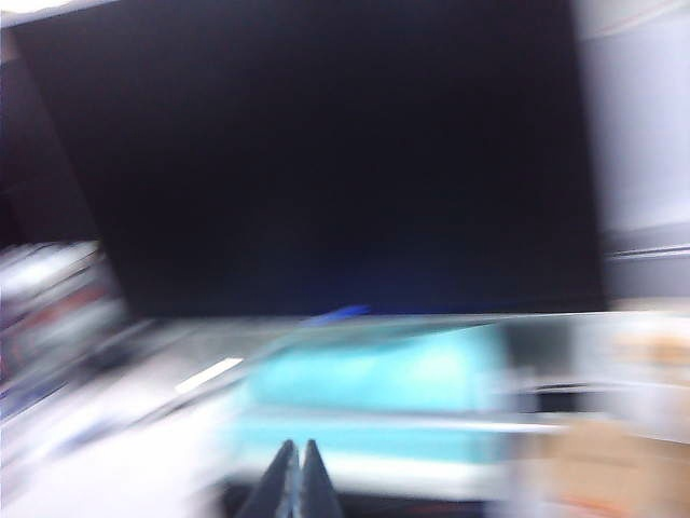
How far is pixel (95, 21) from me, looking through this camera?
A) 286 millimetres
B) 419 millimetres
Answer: B)
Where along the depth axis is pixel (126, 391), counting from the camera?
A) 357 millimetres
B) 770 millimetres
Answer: B)
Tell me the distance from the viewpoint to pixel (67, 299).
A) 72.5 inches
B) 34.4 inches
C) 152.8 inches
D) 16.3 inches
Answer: B)
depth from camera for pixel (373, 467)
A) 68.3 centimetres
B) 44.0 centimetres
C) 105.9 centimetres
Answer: B)
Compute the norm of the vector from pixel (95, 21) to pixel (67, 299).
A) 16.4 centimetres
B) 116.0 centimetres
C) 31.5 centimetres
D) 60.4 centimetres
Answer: D)
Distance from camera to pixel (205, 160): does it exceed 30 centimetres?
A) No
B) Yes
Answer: B)
